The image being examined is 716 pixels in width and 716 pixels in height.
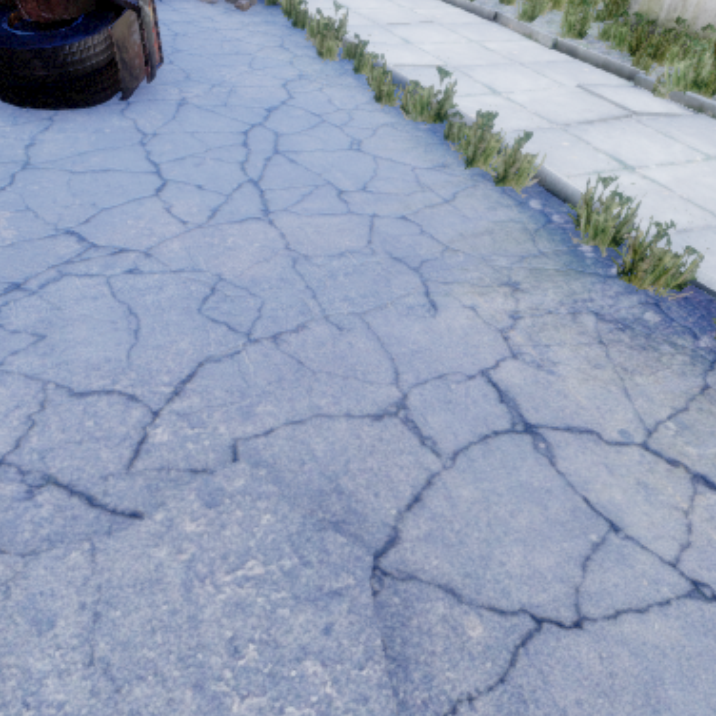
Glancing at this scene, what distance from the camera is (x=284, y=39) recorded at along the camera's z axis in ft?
25.7

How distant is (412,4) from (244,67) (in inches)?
189

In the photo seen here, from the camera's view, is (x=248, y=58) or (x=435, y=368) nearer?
(x=435, y=368)

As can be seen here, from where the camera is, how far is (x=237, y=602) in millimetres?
2069

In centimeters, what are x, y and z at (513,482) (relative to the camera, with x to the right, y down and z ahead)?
(66, 54, 276)

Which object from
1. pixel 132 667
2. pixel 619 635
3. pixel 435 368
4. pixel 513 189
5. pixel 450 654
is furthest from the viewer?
pixel 513 189

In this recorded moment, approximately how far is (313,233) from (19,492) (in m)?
2.53

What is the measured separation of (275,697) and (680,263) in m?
3.47

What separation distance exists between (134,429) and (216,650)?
108 centimetres

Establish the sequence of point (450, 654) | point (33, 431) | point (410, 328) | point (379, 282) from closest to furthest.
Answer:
point (450, 654) < point (33, 431) < point (410, 328) < point (379, 282)

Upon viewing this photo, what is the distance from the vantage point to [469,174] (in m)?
5.20

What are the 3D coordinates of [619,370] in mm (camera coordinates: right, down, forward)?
(1380, 60, 3461)

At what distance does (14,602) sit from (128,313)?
66.4 inches

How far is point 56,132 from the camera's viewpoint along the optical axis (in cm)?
490

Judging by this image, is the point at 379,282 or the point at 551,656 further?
the point at 379,282

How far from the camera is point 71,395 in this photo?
9.02 ft

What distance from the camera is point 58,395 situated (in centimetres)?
274

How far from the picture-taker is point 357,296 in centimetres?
366

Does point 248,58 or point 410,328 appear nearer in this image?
point 410,328

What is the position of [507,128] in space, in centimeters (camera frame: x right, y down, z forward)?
(143, -226, 613)

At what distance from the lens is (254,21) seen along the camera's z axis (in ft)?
27.4

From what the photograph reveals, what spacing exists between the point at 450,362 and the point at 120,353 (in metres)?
1.72

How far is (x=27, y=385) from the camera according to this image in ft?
9.02
